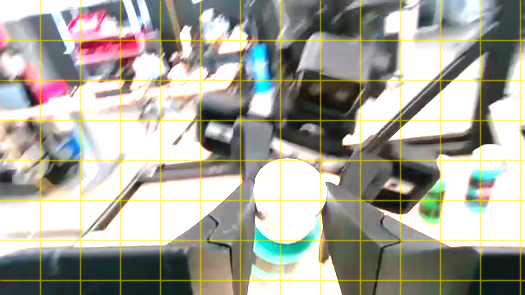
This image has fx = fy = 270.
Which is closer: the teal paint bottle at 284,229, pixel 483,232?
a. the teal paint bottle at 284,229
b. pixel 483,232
a

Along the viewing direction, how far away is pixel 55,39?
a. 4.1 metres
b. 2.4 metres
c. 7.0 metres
a

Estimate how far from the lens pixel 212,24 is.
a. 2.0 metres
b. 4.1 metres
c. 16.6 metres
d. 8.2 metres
b

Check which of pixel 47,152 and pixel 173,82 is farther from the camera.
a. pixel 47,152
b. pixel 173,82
a

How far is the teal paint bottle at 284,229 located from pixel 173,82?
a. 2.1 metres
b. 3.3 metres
a

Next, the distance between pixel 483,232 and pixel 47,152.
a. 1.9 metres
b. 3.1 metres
b

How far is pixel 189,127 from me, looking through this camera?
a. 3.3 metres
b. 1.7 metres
a

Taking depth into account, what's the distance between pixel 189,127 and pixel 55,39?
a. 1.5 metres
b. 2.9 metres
b

